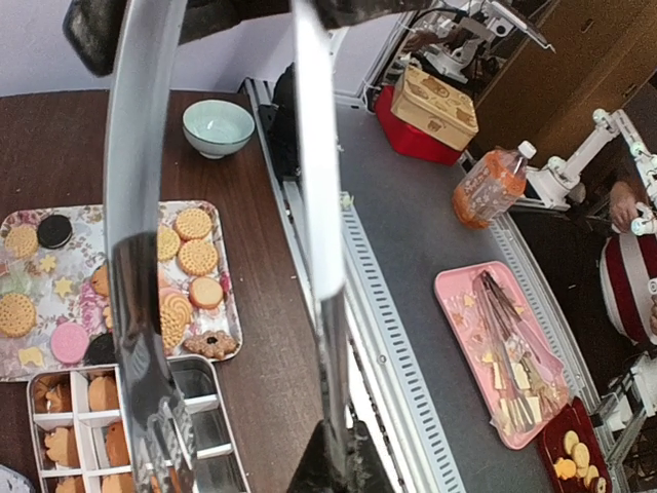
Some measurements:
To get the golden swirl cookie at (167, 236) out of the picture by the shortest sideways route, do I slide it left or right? left
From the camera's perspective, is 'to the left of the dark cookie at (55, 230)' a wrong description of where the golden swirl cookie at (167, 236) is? yes
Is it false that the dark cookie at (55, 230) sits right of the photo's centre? yes
